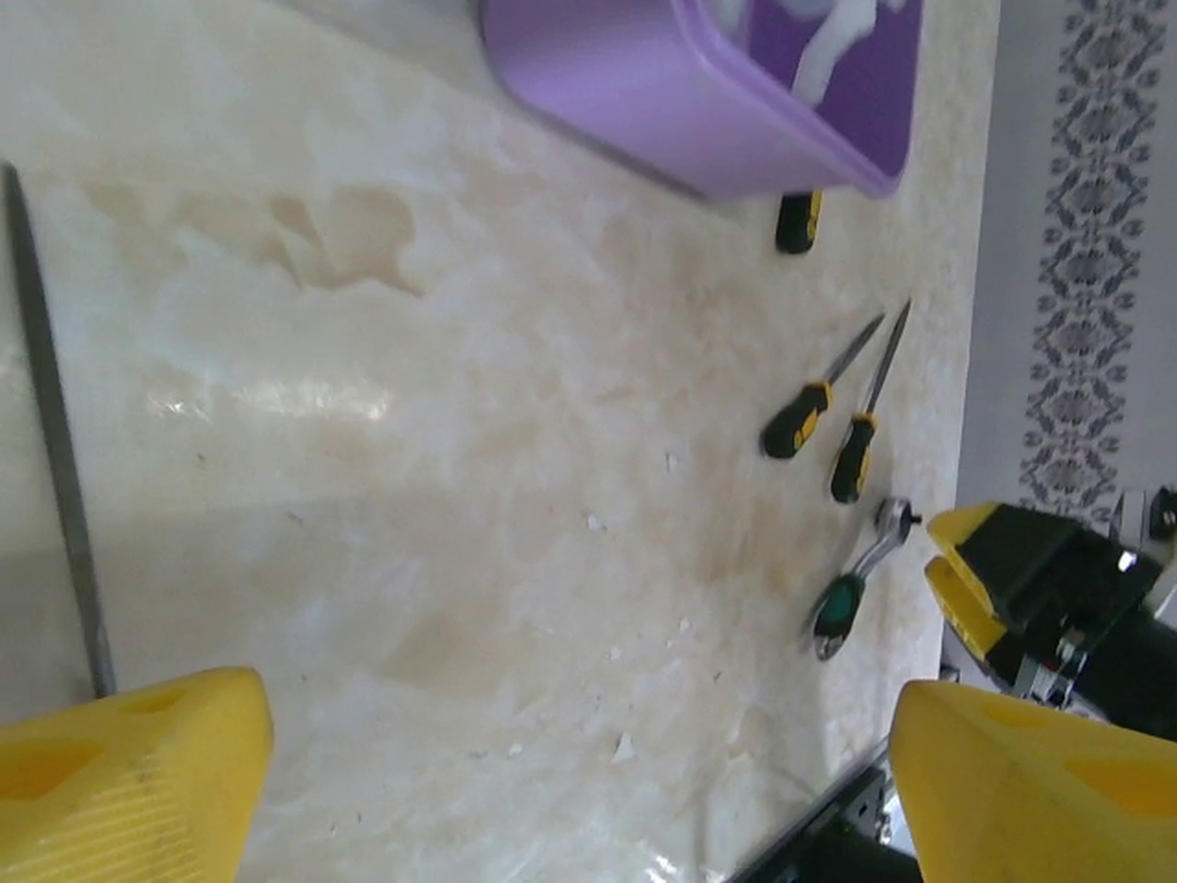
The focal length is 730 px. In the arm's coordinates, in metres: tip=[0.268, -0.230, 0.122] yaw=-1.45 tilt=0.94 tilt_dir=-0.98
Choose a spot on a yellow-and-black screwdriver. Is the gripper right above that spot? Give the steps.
Yellow-and-black screwdriver: at (852, 468)
Spot straight below the gripper: (214, 573)
Error right in the image ~ 0.340 m
Error up in the image ~ -0.002 m
Image right, in the arm's axes = (cos(yaw), sin(yaw)) = (cos(-1.45), sin(-1.45)) = (0.121, -0.993)
Image up, in the arm's axes = (-sin(yaw), cos(yaw)) = (0.993, 0.121)
Move = error right * image right + error up * image up = 0.340 * (0.121, -0.993) + (-0.002) * (0.993, 0.121) = (0.039, -0.338) m
Goal = tip + move = (0.268, -0.230) + (0.039, -0.338) = (0.307, -0.568) m
Length of the move = sqrt(0.039**2 + (-0.338)**2) = 0.340 m
Lined up (within 0.02 m)? 0.340 >= 0.02, so no
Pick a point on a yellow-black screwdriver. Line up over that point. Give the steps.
Yellow-black screwdriver: at (786, 433)
Spot straight below the gripper: (214, 573)
Error right in the image ~ 0.257 m
Error up in the image ~ 0.021 m
Image right, in the arm's axes = (cos(yaw), sin(yaw)) = (cos(-1.45), sin(-1.45)) = (0.121, -0.993)
Image up, in the arm's axes = (-sin(yaw), cos(yaw)) = (0.993, 0.121)
Move = error right * image right + error up * image up = 0.257 * (0.121, -0.993) + 0.021 * (0.993, 0.121) = (0.052, -0.253) m
Goal = tip + move = (0.268, -0.230) + (0.052, -0.253) = (0.320, -0.483) m
Length of the move = sqrt(0.052**2 + (-0.253)**2) = 0.258 m
Lined up already (within 0.02 m)? 0.258 >= 0.02, so no
